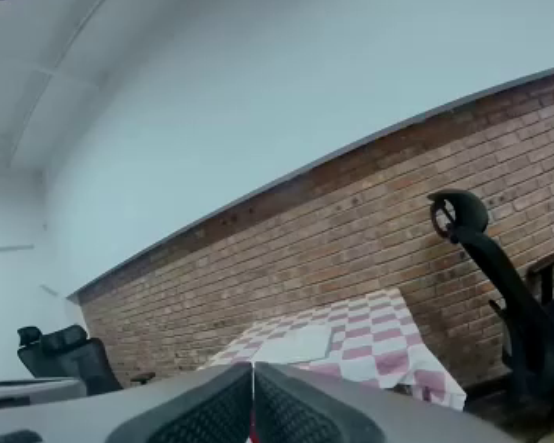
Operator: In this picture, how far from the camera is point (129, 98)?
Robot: 1.556 m
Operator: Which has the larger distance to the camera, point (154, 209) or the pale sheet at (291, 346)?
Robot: Point (154, 209)
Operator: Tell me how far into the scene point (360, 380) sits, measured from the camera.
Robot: 0.529 m
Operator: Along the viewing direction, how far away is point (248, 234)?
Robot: 1.330 m
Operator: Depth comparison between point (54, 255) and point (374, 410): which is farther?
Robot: Point (54, 255)
